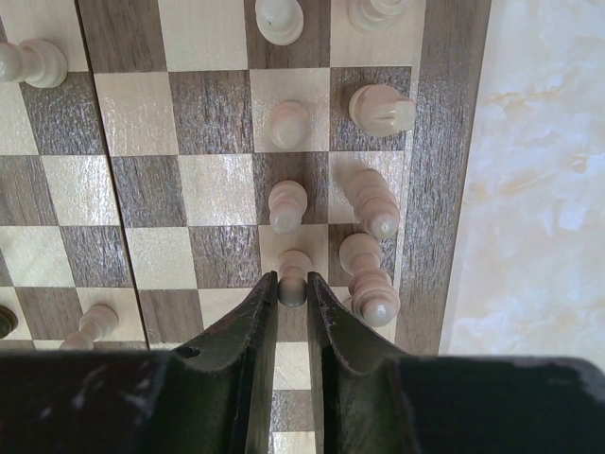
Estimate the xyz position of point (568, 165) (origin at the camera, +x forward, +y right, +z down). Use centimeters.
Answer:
(17.1, 12.4, -3.0)

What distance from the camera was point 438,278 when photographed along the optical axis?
167 mm

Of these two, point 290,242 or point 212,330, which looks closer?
point 212,330

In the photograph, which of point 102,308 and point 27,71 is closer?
point 27,71

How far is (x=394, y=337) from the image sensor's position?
17.9 cm

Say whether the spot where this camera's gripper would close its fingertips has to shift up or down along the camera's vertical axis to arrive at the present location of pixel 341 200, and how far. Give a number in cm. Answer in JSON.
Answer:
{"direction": "up", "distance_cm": 3.2}

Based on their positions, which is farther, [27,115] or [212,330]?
[27,115]

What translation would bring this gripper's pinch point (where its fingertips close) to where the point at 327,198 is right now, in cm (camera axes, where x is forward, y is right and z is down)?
(0.4, 1.4, -3.3)

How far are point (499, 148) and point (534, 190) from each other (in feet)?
0.095

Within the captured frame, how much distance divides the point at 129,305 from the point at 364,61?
0.148 m

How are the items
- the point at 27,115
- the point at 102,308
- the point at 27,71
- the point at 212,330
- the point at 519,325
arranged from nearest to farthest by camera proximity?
the point at 212,330, the point at 27,71, the point at 27,115, the point at 102,308, the point at 519,325

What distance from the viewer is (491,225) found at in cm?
18.3

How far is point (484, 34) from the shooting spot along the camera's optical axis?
0.427 feet

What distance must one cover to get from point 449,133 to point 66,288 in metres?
0.182

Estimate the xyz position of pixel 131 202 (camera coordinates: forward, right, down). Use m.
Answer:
(0.155, -0.072, -0.011)

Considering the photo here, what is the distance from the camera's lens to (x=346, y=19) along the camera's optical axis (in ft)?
0.422

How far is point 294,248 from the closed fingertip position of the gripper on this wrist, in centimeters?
1.8

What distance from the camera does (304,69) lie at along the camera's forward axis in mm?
135

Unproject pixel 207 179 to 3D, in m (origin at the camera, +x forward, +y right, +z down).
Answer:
(0.151, -0.039, -0.021)

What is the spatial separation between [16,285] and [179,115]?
0.378ft

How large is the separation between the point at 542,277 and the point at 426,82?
12.7cm

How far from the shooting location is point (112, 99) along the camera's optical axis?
0.139m

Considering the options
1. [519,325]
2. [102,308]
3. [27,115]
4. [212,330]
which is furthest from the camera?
[519,325]

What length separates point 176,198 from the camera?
0.505 ft

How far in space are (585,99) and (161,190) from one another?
0.187 metres

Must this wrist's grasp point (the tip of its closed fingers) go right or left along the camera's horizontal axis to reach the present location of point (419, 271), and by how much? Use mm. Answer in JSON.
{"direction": "right", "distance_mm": 56}

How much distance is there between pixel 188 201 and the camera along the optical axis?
154 mm
